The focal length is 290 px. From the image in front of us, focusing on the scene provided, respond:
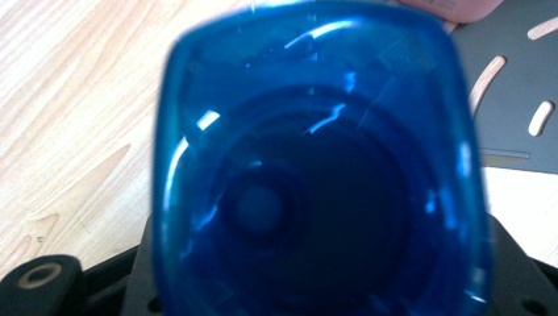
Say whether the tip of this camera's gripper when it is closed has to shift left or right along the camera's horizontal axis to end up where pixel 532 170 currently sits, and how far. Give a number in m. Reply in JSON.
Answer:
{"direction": "right", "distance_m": 0.148}

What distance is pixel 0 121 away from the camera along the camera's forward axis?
0.221 metres

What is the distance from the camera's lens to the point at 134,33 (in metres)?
0.219

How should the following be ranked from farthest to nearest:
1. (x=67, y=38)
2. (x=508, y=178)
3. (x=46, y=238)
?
(x=67, y=38) > (x=46, y=238) > (x=508, y=178)

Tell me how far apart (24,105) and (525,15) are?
36.8 centimetres

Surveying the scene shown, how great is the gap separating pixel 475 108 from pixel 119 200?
0.822 feet

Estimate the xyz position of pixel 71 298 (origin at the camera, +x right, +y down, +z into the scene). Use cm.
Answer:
(-3.8, 2.6, 5.3)

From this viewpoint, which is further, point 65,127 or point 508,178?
point 65,127

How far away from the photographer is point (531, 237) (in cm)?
17.2

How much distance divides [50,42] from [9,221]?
0.141 m

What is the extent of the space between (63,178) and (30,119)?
0.056 metres

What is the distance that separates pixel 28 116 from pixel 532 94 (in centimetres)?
35.9

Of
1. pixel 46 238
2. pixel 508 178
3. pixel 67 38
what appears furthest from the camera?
pixel 67 38

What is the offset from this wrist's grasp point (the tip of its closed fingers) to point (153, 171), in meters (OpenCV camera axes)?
(-0.099, 0.002, 0.088)

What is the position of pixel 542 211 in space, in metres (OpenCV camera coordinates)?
(0.161, 0.032, 0.174)

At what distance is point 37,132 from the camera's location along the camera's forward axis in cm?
21.6

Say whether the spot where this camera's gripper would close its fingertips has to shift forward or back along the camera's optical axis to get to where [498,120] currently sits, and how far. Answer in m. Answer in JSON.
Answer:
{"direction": "forward", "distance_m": 0.069}

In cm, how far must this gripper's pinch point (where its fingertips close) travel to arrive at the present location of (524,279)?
7.2

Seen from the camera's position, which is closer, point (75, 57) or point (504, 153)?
point (504, 153)

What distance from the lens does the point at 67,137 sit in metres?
0.213

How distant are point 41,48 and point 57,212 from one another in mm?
132

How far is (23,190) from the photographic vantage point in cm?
21.1

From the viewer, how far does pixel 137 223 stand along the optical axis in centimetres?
19.8

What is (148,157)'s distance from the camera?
0.204 m

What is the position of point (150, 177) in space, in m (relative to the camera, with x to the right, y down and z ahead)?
(-0.091, 0.013, 0.201)

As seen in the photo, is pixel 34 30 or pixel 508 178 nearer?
pixel 508 178

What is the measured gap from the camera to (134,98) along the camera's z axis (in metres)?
0.212
